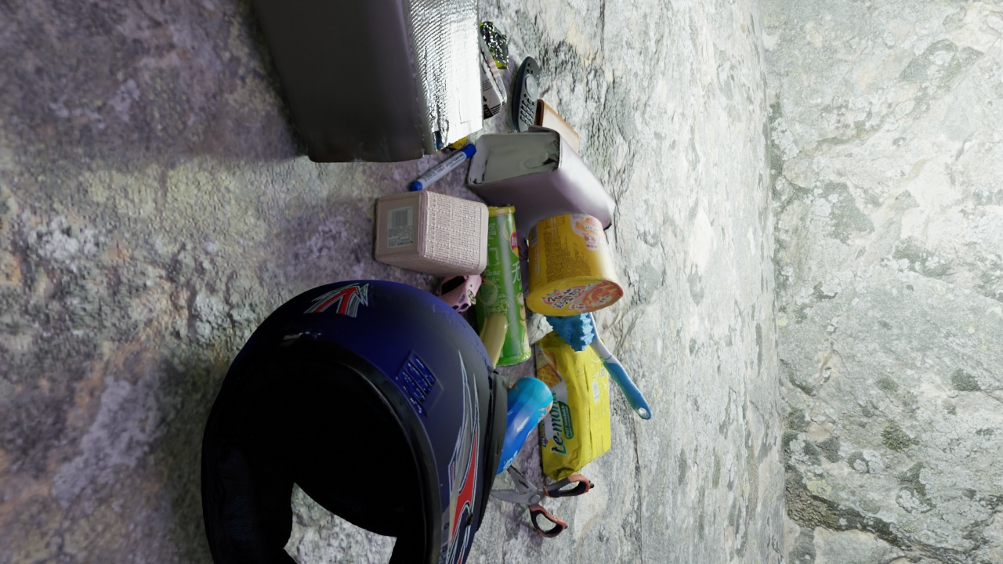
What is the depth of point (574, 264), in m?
0.970
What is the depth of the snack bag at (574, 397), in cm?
118.8
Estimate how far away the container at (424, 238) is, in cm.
85.0
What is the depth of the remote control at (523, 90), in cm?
110.5
